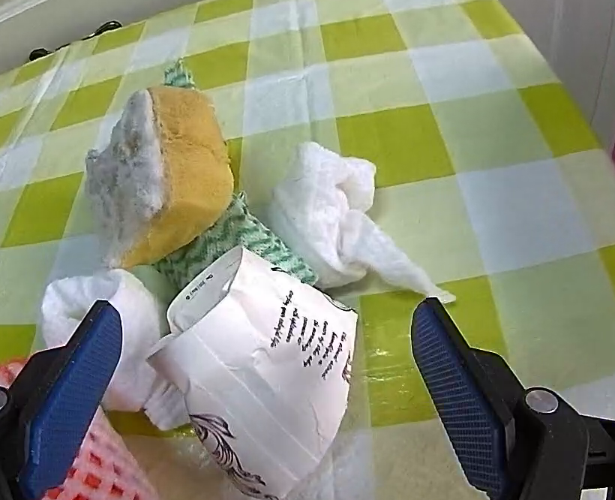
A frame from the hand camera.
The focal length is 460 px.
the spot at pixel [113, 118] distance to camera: 0.31 metres
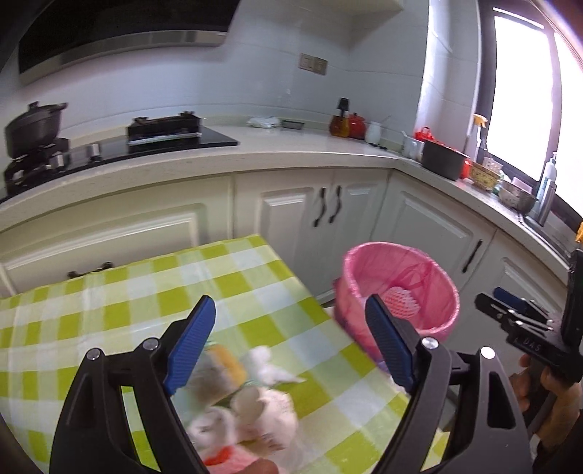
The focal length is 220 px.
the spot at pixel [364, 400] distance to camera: 0.24 metres
